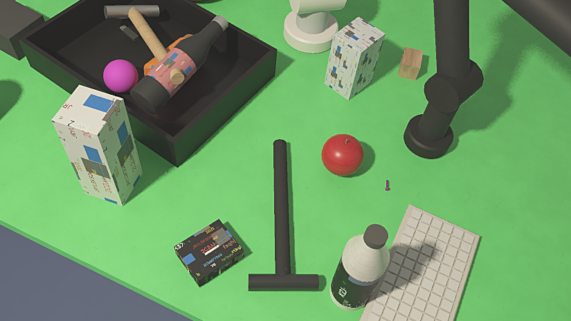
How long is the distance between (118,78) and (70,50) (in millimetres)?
185

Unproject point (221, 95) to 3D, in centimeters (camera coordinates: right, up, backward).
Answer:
(-11.7, 11.9, -95.6)

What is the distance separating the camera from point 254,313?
808 mm

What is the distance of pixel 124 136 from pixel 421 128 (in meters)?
0.534

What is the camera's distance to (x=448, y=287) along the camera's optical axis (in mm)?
838

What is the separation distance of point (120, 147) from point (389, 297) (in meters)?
0.483

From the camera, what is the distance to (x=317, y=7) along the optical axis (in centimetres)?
106.0

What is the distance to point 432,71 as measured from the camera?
1.142 m

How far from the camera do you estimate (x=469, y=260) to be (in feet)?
2.860

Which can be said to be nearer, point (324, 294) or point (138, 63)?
point (324, 294)

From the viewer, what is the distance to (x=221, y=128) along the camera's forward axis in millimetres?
1008

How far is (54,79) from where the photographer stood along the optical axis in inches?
40.50

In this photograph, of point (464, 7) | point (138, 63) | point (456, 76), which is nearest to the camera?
point (464, 7)

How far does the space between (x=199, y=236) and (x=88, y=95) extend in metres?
0.277

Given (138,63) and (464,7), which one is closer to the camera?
(464,7)

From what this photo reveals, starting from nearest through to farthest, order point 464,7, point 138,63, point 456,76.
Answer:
point 464,7, point 456,76, point 138,63

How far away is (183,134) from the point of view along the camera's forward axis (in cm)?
89.9

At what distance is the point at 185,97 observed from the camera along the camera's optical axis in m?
1.042

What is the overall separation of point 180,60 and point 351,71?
32.5 centimetres

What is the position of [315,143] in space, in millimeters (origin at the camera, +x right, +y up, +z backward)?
(59, 33, -1004)

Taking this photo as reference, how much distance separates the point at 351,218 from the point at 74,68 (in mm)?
636

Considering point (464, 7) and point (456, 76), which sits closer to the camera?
point (464, 7)

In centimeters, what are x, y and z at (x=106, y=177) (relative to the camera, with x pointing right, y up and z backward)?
(-28.5, -2.7, -82.7)
